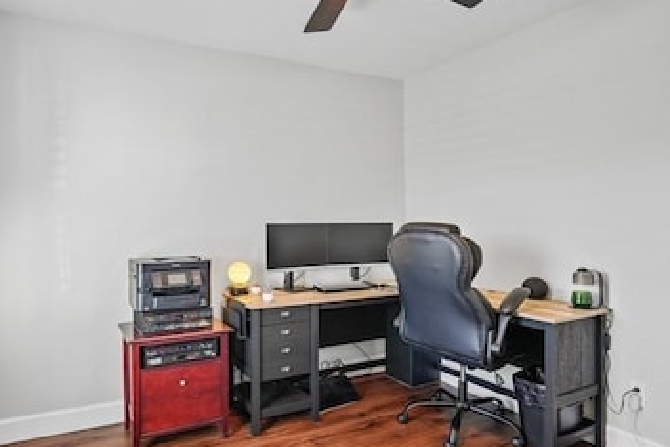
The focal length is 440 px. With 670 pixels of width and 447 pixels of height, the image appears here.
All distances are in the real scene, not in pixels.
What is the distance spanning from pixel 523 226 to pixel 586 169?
52 cm

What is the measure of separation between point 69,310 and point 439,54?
311cm

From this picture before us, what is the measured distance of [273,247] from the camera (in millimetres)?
3046

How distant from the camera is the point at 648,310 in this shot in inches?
101

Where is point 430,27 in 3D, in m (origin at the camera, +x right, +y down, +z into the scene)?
(0.56, -1.24, 2.93)

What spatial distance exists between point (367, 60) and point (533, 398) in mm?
2483

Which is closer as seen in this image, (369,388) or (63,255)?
(63,255)

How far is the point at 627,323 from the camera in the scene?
2.63m

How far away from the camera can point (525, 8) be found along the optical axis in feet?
9.13

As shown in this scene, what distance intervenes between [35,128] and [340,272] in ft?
7.63

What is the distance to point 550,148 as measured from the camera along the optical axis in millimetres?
2966

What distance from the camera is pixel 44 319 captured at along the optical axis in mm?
2360

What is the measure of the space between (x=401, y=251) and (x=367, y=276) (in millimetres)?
1061

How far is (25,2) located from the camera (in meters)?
2.18

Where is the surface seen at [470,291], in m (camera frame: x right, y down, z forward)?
(0.66, 0.35, 2.41)

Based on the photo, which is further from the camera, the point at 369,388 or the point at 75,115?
the point at 369,388

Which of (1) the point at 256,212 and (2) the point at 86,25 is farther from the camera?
(1) the point at 256,212

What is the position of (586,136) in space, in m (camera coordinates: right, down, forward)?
(1.40, -0.50, 2.80)

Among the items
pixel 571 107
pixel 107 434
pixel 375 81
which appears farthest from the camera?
pixel 375 81

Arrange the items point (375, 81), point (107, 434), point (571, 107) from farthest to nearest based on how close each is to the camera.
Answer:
point (375, 81), point (571, 107), point (107, 434)

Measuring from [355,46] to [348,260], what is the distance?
154 cm

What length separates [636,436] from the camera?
101 inches

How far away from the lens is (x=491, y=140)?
3312 mm
